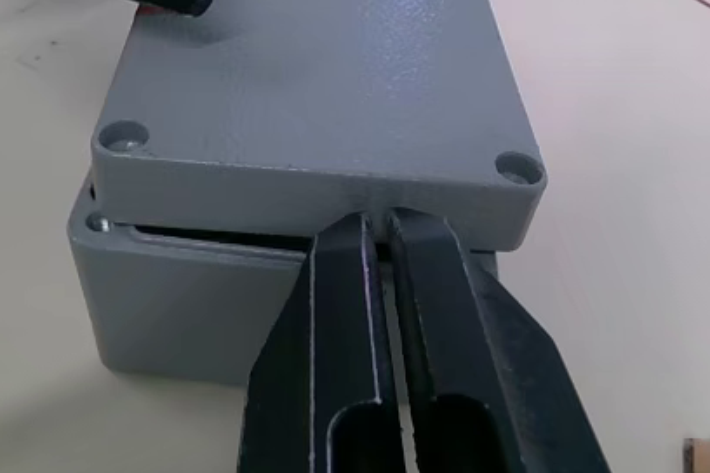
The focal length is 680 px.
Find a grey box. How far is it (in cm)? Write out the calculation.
Position in the image: (340, 84)
Opposite edges: (116, 75), (520, 102)
Size in pixels = √((520 - 116)² + (102 - 75)²) = 405 px
True size ≈ 6.6 cm
Distance from the camera = focal length · true size / size in pixels = 680 · 6.6 / 405 = 11.1 cm
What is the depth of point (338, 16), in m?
0.13
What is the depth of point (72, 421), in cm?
11.9
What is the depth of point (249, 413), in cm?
6.7
